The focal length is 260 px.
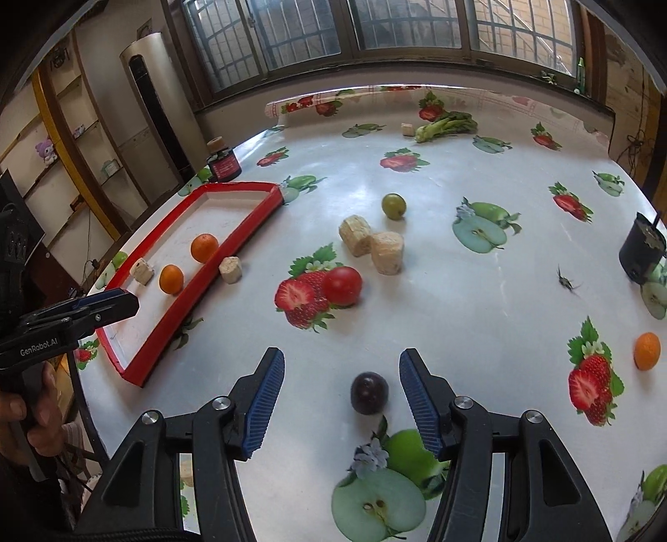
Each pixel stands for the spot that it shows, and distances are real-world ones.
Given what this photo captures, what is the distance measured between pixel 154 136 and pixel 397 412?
7.645 feet

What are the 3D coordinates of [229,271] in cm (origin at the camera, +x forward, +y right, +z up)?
(24.6, -11.4, 1.6)

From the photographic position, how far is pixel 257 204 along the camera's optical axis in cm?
34.3

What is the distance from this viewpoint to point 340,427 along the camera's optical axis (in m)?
0.15

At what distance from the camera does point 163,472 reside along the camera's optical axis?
45 mm

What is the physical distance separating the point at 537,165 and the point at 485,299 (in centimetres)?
32.2

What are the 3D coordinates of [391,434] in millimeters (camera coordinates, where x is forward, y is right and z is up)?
(144, 33, -95)

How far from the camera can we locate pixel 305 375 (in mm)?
181

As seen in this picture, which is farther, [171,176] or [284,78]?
[171,176]

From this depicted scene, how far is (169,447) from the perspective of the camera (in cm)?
5.9

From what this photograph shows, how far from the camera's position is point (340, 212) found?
0.961 ft

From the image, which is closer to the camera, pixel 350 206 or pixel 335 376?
pixel 335 376

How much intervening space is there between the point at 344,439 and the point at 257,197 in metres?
0.33

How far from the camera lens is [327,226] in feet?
0.92

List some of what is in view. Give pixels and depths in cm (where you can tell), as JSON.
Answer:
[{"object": "red label", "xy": [225, 165], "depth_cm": 41.9}, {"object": "dark plum", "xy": [369, 393], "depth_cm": 14.4}, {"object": "black cup", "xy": [642, 246]}, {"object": "small orange", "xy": [647, 351]}, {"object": "green grape-like fruit", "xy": [393, 205], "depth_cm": 25.1}, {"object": "tabletop", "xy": [480, 300], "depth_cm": 18.8}]

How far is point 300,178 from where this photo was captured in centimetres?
37.4

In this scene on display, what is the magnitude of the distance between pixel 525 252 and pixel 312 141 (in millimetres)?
458

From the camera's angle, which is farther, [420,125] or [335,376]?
[420,125]
